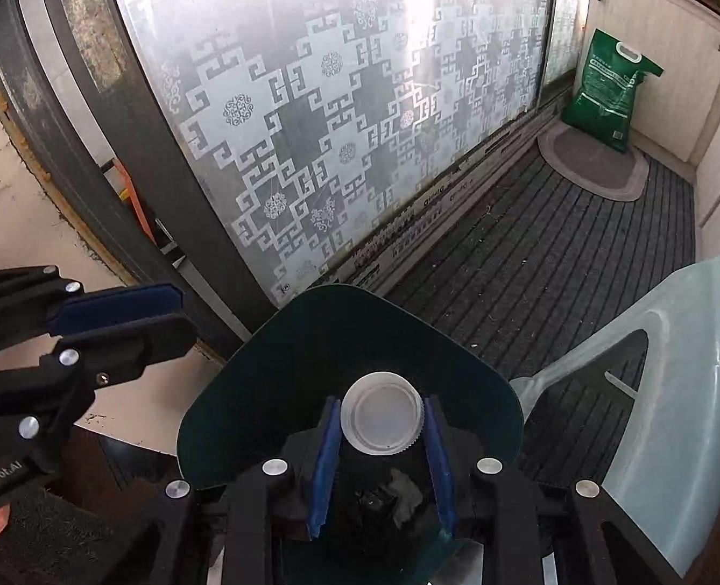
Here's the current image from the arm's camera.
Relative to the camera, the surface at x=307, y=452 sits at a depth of 3.3 inches.
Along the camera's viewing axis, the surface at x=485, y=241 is 25.6 inches out.
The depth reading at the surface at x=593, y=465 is 14.9 inches.
